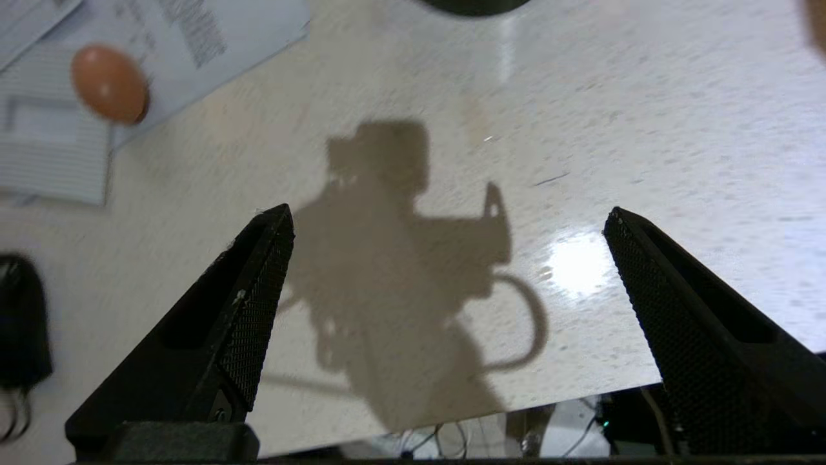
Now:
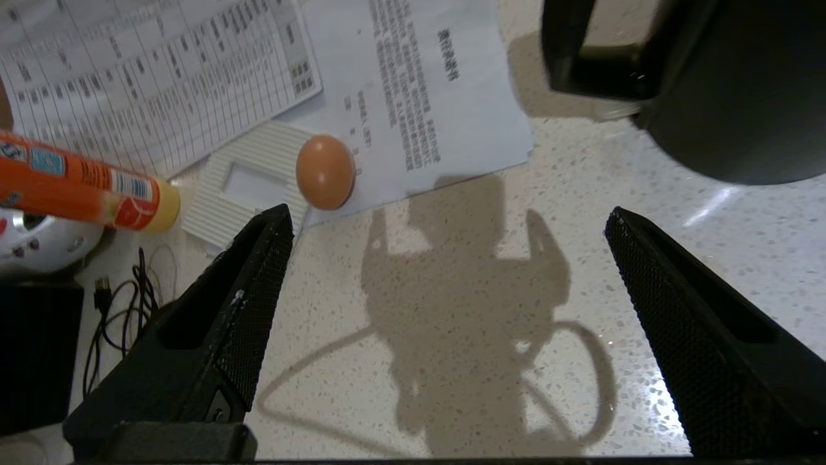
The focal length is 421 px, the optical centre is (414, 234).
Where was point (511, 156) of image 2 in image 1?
[290, 32]
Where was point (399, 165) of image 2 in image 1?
[189, 65]
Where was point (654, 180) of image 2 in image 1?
[415, 28]
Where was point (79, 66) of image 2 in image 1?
out of view
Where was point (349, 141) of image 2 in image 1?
[131, 50]
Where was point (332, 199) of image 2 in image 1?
[128, 112]
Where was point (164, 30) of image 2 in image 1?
out of view
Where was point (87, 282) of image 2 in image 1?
out of view
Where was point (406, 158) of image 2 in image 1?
[194, 56]
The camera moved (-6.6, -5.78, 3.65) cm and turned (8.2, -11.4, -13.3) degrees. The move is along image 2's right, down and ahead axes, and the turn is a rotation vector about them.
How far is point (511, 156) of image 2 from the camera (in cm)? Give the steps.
In image 1: (290, 32)
Lens distortion: small
Corrected for the turn = (290, 32) rotated by (-8.2, 11.4, 13.3) degrees = (419, 94)
Shift in x = 419 − 511 = -92 px
Pixels from centre = 419 − 414 = 5 px
Depth = (focal length × move right − pixels from centre × move ahead) ÷ shift = (421 × (-6.6) − 5 × 3.65) ÷ (-92) = (-2778.6 − 18.25) ÷ (-92) = -2796.85 ÷ (-92) = 30.4 cm
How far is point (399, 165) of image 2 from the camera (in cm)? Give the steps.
In image 1: (189, 65)
Lens distortion: small
Corrected for the turn = (189, 65) rotated by (-8.2, 11.4, 13.3) degrees = (327, 108)
Shift in x = 327 − 399 = -72 px
Pixels from centre = 327 − 414 = -87 px
Depth = (focal length × move right − pixels from centre × move ahead) ÷ shift = (421 × (-6.6) − (-87) × 3.65) ÷ (-72) = (-2778.6 − (-317.55)) ÷ (-72) = -2461.05 ÷ (-72) = 34.2 cm
